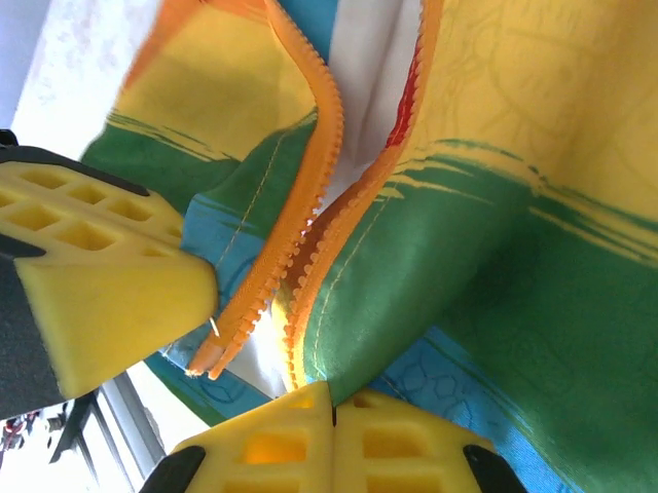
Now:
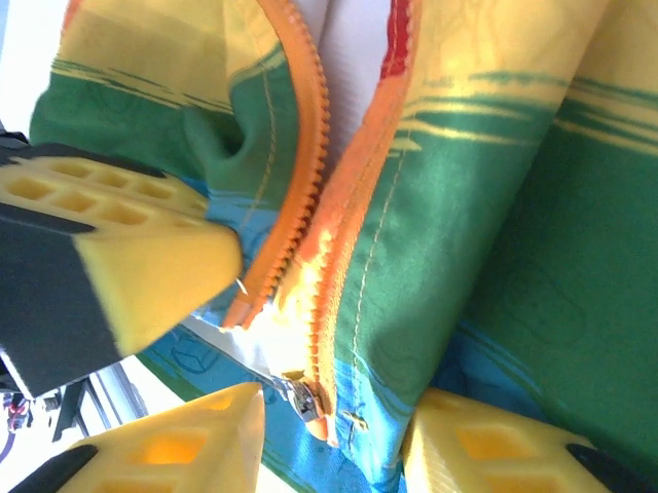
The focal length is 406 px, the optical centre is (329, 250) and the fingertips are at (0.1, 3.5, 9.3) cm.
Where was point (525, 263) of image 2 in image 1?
[528, 327]
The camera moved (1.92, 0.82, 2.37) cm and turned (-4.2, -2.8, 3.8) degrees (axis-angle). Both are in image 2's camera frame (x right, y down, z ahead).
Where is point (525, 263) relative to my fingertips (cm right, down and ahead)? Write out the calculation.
Match in image 1: (528, 327)
Lens distortion: small
Without the rotation = (528, 327) rotated by (4.2, 2.8, -3.8) degrees = (555, 284)
Shift in x = 555 - 525 = 30 px
Pixels from centre = 555 - 329 = 226 px
Depth = (focal length · move right - pixels from centre · move ahead) / shift = (406 · 1.92 - 226 · 2.37) / 30 = (779.52 - 535.62) / 30 = 243.9 / 30 = 8.1 cm
Right of the camera = (x - centre x) · depth / focal length = (525 - 329) · 8.1 / 406 = 3.9 cm
Down from the camera = (y - centre y) · depth / focal length = (263 - 250) · 8.1 / 406 = 0.3 cm
Offset = (right, down, depth) - fingertips = (3.9, 0.3, 8.1) - (0.1, 3.5, 9.3) = (3.8, -3.2, -1.2) cm
Between the fingers? no
